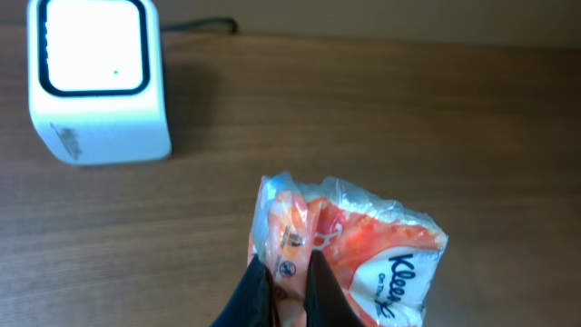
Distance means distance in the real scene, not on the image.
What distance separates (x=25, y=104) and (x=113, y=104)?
126mm

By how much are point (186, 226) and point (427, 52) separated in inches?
15.78

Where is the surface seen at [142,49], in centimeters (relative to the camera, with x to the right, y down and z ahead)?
(-11.6, -9.0, 22.9)

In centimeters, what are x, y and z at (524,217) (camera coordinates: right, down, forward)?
(25.2, 5.8, 31.5)

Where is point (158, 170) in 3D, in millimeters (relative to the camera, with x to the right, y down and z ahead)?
(-119, 5, 264)

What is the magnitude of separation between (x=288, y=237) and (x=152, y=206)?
19.9cm

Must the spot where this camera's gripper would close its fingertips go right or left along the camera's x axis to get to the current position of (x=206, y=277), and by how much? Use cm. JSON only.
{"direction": "left", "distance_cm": 6.5}

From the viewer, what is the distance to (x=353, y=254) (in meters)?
0.101

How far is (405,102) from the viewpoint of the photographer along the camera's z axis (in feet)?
1.204

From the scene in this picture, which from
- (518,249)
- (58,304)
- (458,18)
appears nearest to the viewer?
(58,304)

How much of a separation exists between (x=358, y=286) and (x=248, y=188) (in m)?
0.183

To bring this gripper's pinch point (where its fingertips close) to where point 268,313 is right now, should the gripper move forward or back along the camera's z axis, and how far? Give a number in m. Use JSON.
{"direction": "back", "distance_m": 0.034}

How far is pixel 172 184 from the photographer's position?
260 millimetres

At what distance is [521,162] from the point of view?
35.6 centimetres

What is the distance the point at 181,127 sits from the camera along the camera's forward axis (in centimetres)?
28.9

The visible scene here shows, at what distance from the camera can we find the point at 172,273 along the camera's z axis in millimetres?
226

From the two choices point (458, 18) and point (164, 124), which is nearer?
point (164, 124)

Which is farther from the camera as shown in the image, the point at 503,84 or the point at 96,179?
the point at 503,84

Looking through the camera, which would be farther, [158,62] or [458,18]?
[458,18]

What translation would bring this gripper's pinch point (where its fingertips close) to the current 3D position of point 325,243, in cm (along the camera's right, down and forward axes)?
(1.3, -0.7, 0.5)

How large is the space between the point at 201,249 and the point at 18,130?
0.195 metres

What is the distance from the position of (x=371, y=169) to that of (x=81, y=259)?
26.6 centimetres

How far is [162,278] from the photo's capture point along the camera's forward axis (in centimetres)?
22.3

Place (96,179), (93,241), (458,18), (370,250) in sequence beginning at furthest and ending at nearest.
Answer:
(458,18) → (96,179) → (93,241) → (370,250)

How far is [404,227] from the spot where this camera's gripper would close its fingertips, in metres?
0.042

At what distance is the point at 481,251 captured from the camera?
0.938ft

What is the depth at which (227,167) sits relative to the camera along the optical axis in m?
0.278
